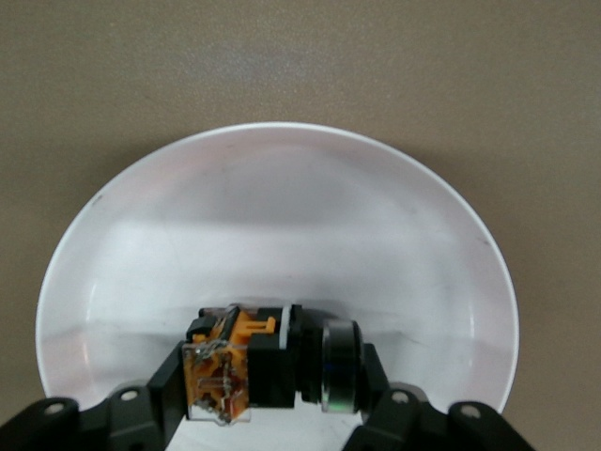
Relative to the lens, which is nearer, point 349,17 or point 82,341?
point 349,17

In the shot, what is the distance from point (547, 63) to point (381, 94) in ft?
0.205

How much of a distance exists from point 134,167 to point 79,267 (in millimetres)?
48

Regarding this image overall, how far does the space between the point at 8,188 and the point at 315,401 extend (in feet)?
0.474

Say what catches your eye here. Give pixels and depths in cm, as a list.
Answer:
- orange switch (242, 364): 12.8 cm

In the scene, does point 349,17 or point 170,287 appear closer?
point 349,17

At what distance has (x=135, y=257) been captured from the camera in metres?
0.146

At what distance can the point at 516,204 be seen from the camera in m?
0.147

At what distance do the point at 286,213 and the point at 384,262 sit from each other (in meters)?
0.044

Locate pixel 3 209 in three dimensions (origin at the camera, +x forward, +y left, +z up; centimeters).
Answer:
(14.3, 11.9, 0.7)

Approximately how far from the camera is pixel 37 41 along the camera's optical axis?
5.03 inches

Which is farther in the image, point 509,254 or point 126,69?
point 509,254

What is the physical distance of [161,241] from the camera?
0.475 feet

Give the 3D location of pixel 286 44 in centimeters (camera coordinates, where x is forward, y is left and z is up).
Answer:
(13.0, 0.6, 6.5)

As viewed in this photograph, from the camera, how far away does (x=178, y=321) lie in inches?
6.07

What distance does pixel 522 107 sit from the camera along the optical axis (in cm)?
13.7

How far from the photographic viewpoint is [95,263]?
0.141 metres

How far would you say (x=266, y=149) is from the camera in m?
0.131
